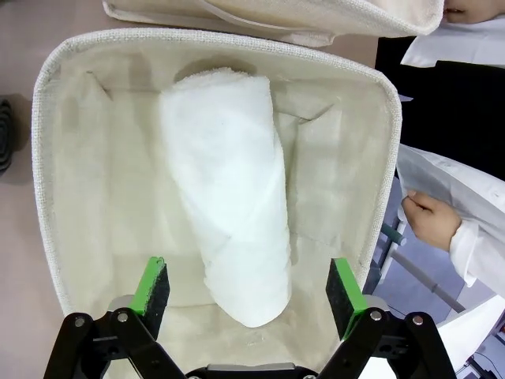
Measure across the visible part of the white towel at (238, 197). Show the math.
Actual size ≈ 7.7 cm
Edge pixels: (183, 208), (285, 188)
Apparent size = √((285 − 183)² + (208 − 188)²) = 104 px
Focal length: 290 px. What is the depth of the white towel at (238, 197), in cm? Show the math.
Depth = focal length × actual size ÷ apparent size = 290 × 7.7 ÷ 104 = 21.5 cm
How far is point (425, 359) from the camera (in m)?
0.069
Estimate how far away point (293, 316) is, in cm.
30.8
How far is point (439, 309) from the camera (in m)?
1.904
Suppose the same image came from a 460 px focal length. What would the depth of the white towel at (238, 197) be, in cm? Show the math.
Depth = focal length × actual size ÷ apparent size = 460 × 7.7 ÷ 104 = 34.1 cm
